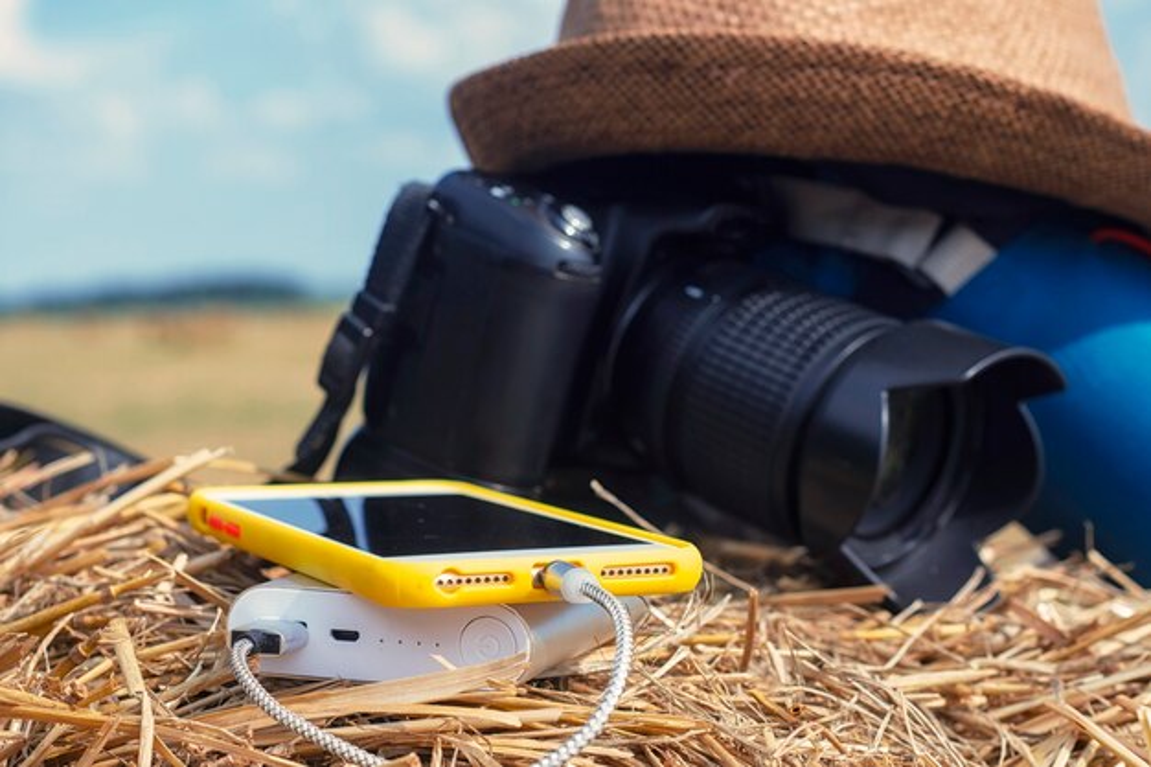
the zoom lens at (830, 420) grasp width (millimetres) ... 65
